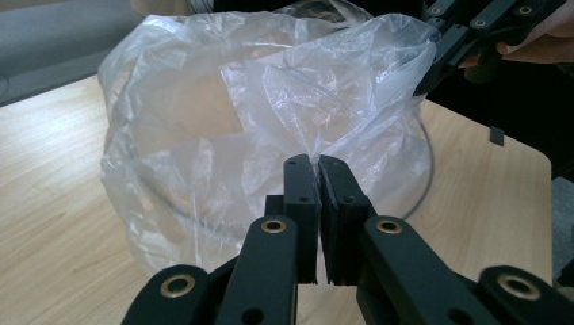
**Does the camera see the spot at column 500, row 259 from a shorter distance than the spot at column 45, row 67? Reply YES or NO.**
YES

**Does the camera see the spot at column 58, row 190 from a shorter distance than the spot at column 408, row 85? Reply YES or NO.**
NO

**Does the camera see the spot at column 49, row 98 from a shorter distance than the spot at column 141, row 232? Reply YES or NO.**
NO

**Give me the direct distance from the spot at column 500, row 259 to the spot at column 58, row 190.**
About 45.3 centimetres

**Estimate depth: the spot at column 25, row 289.**
About 22.0 centimetres

